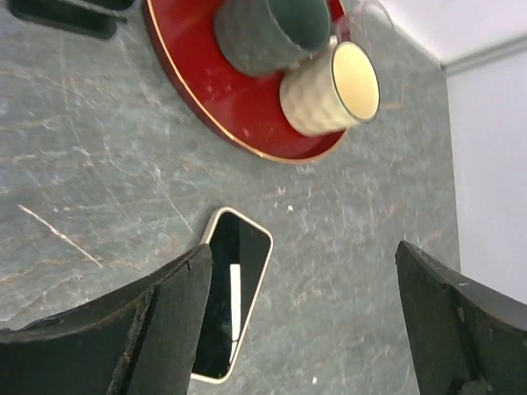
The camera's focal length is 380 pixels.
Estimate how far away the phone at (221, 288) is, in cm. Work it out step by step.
Actual span ≈ 15.1 cm
Opposite edges: (192, 378), (246, 217)
Span in the image = √((246 − 192)² + (378 − 217)²) = 170 px
Depth = focal length × actual span / span in the image = 380 × 15.1 / 170 = 33.8 cm
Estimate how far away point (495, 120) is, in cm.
80.6
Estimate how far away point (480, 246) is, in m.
0.801
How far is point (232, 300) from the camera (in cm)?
35.2
